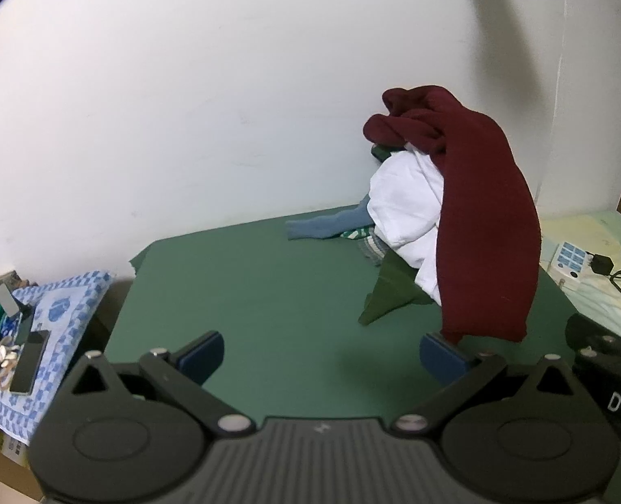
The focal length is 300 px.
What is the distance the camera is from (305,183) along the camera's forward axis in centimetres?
64.9

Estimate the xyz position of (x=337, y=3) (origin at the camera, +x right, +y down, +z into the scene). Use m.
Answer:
(0.043, -0.477, 0.428)

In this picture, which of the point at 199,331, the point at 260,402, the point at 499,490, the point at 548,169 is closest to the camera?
the point at 499,490

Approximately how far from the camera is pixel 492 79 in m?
0.525

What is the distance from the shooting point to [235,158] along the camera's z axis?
599 millimetres

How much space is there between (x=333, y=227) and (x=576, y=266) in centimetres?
64.0

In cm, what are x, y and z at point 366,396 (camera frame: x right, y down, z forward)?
(6.6, 17.2, 32.7)

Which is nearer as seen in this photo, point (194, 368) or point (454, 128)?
point (194, 368)

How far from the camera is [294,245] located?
0.591m

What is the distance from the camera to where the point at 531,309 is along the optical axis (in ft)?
1.248

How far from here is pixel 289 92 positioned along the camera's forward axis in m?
0.533

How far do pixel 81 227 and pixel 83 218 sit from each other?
0.101 ft

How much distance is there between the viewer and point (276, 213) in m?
0.684

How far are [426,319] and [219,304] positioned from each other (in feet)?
1.082

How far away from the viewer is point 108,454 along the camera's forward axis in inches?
1.62

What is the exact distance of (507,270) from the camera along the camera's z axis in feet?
1.162

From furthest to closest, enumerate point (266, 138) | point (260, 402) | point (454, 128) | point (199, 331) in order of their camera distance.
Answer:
point (266, 138), point (199, 331), point (454, 128), point (260, 402)

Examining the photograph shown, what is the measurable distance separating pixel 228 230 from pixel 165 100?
325 mm

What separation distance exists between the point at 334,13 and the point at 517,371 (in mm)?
616

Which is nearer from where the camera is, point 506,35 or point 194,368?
point 194,368

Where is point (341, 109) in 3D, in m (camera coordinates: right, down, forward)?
(0.060, -0.289, 0.563)

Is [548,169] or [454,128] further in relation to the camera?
[548,169]

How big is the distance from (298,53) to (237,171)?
277 millimetres
